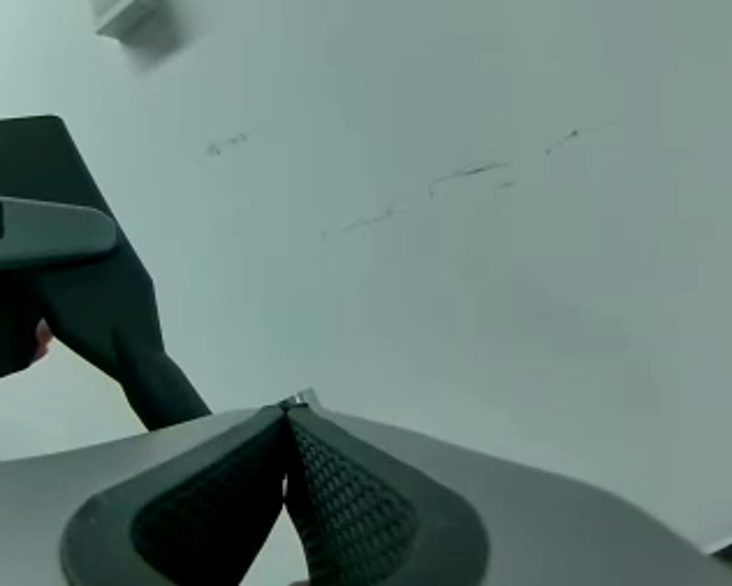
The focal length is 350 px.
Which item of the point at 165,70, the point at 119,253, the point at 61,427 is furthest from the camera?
the point at 61,427

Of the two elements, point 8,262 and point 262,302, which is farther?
point 262,302

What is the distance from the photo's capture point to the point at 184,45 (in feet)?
1.107

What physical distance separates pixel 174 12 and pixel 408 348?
1.768ft

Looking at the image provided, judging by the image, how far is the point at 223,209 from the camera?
0.410 meters

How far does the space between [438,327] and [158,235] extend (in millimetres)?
398

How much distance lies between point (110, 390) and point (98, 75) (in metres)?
0.556

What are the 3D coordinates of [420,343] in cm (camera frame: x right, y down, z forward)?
(6.6, 6.2, 43.7)

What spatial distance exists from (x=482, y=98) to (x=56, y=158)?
15.20 inches

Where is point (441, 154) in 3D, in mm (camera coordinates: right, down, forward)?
(85, -145, 359)

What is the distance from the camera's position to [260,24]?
323 mm

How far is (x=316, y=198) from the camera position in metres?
0.391

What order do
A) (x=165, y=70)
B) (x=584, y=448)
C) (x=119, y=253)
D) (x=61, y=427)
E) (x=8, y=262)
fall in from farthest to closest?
(x=61, y=427), (x=584, y=448), (x=165, y=70), (x=119, y=253), (x=8, y=262)

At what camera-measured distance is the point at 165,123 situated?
378 millimetres

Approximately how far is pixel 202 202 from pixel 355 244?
20.8 cm

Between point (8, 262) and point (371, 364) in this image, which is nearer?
point (8, 262)

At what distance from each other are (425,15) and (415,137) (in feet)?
0.449

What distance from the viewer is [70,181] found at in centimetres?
15.2

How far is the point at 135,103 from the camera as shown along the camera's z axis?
0.371 m

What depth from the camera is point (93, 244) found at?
0.489 feet

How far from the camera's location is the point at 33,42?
34.6cm

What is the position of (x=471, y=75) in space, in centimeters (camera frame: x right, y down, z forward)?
(12.0, -22.2, 32.6)
